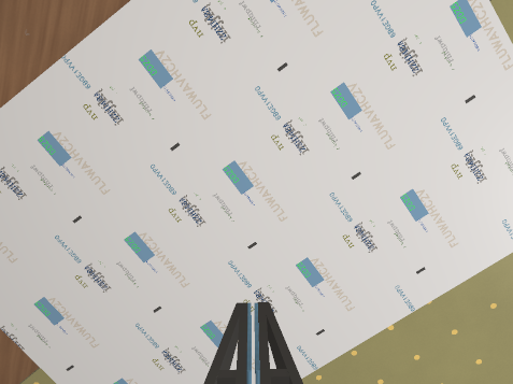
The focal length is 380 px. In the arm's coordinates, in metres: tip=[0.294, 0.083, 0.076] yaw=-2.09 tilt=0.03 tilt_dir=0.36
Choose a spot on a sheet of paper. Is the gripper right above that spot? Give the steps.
Sheet of paper: pixel (251, 165)
Where the gripper would land: (256, 214)
Offset right in the picture ≈ -0.002 m
Offset up in the picture ≈ 0.025 m
Picture right, in the arm's axes = (cos(yaw), sin(yaw)) = (cos(-2.09), sin(-2.09)) = (-0.496, -0.868)
Picture up, in the arm's axes = (-sin(yaw), cos(yaw)) = (0.868, -0.496)
Move = offset right · picture right + offset up · picture up = -0.002 · (-0.496, -0.868) + 0.025 · (0.868, -0.496) = (0.023, -0.011) m
New position = tip + move = (0.294, 0.083) + (0.023, -0.011) = (0.317, 0.072) m
Length of the move = √(0.023² + (-0.011)²) = 0.025 m
Lined up (within 0.02 m)? 0.025 ≥ 0.02, so no
